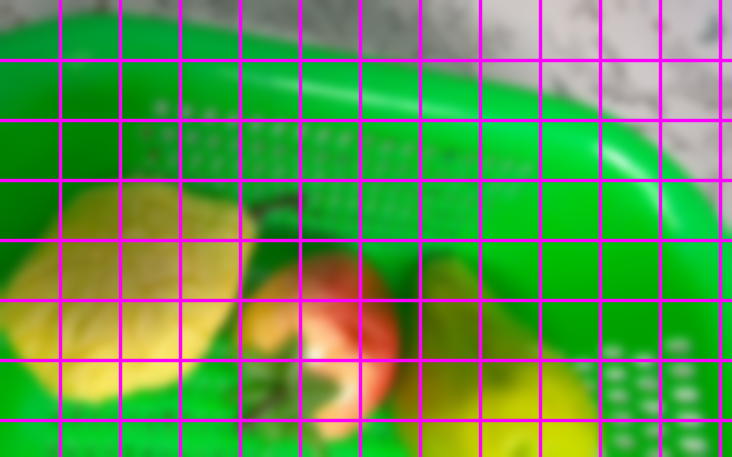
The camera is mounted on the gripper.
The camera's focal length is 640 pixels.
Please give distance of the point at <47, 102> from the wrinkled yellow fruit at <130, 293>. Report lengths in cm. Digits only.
5.6
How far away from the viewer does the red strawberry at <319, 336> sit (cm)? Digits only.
21.2
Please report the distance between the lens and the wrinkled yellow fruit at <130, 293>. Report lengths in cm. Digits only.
17.8
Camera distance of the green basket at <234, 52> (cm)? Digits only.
17.8
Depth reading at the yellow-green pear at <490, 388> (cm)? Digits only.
21.9
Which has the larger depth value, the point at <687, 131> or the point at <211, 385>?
point at <687, 131>
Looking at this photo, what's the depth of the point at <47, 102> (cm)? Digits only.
16.0
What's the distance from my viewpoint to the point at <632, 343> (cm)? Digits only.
24.7
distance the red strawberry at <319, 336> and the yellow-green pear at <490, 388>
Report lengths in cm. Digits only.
5.7
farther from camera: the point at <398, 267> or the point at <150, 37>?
point at <398, 267>
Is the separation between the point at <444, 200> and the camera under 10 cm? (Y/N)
N
